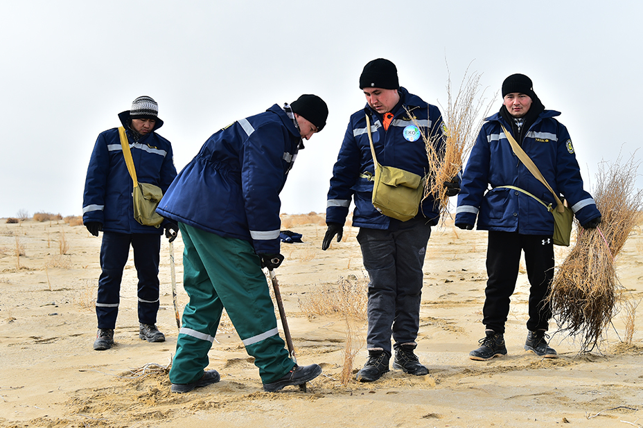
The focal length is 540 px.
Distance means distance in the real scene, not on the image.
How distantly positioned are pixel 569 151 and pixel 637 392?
1.80 meters

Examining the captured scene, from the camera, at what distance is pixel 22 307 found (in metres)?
6.48

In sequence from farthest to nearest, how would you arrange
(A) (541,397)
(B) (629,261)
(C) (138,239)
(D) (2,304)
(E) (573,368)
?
(B) (629,261)
(D) (2,304)
(C) (138,239)
(E) (573,368)
(A) (541,397)

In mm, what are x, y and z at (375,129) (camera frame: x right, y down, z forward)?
(375, -585, 3744)

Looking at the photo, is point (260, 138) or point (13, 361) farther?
point (13, 361)

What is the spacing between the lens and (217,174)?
318cm

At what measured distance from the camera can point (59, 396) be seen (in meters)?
3.25

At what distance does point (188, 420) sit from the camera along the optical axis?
8.90 ft

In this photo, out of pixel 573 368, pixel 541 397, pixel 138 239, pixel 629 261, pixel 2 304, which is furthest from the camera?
pixel 629 261

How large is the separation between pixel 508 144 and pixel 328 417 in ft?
8.14

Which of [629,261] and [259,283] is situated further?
[629,261]

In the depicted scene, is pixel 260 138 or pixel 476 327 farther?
pixel 476 327

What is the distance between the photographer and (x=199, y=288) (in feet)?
10.8

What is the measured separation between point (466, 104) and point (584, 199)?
110 centimetres

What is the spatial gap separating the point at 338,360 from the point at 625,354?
6.90 ft

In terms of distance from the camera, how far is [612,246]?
4.13 meters

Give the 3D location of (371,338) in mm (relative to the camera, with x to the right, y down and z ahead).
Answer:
(330, 828, 3631)

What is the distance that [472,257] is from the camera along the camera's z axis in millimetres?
10957

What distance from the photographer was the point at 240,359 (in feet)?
13.5

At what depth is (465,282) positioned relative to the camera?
8.16 meters

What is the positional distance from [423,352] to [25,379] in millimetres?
2843

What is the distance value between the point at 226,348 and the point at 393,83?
250cm

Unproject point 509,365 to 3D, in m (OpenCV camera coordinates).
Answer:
(1.31, 1.05, 3.79)
